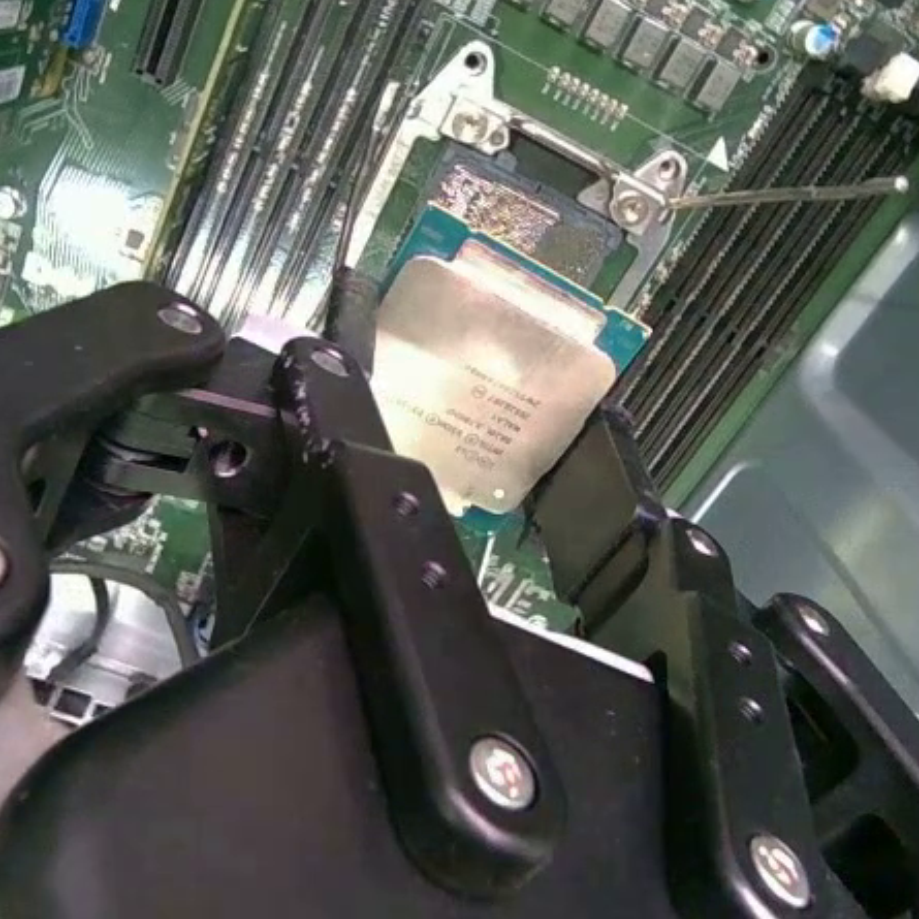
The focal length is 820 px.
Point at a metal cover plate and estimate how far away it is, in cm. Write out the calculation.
Position in the image: (488, 393)
Edges: (378, 335), (561, 451)
Size in pixels = √((561 - 378)² + (451 - 335)²) = 217 px
Real size ≈ 4.0 cm
Distance = focal length × real size / size in pixels = 820 × 4.0 / 217 = 15.1 cm
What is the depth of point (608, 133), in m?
0.205
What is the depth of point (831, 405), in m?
0.218
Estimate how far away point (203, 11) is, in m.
0.190
